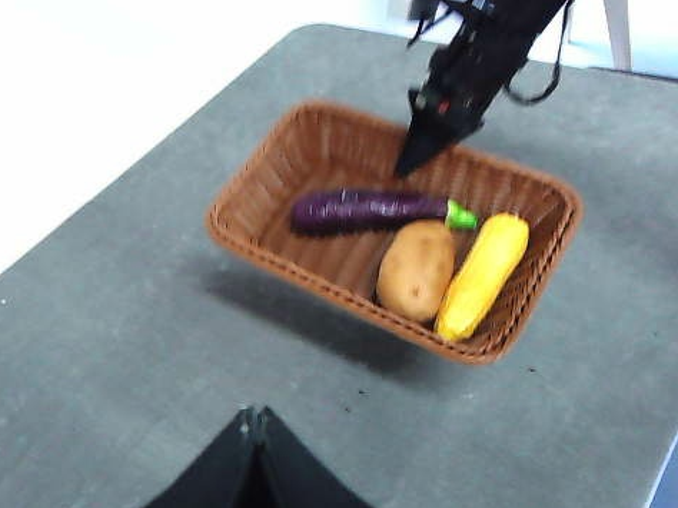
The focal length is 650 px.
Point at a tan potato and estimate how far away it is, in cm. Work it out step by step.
Position in the image: (418, 264)
Edges: (385, 253), (450, 280)
Apparent size = √((450 − 385)² + (280 − 253)²) = 70 px
True size ≈ 6.4 cm
Distance from the camera = focal length × true size ÷ apparent size = 650 × 6.4 ÷ 70 = 59.4 cm
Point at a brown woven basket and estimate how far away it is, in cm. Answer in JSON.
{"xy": [325, 145], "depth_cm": 72.4}
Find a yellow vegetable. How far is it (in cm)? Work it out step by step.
Position in the image: (499, 245)
Edges: (462, 267), (500, 288)
Apparent size = √((500 − 462)² + (288 − 267)²) = 43 px
True size ≈ 3.6 cm
Distance from the camera = focal length × true size ÷ apparent size = 650 × 3.6 ÷ 43 = 54.4 cm
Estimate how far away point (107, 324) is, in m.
0.784
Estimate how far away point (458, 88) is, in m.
0.557
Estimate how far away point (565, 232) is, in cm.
54.9
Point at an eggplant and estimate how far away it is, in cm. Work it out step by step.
Position in the image: (345, 209)
Edges: (292, 213), (462, 206)
Apparent size = √((462 − 292)² + (213 − 206)²) = 170 px
True size ≈ 17.2 cm
Distance from the camera = focal length × true size ÷ apparent size = 650 × 17.2 ÷ 170 = 65.8 cm
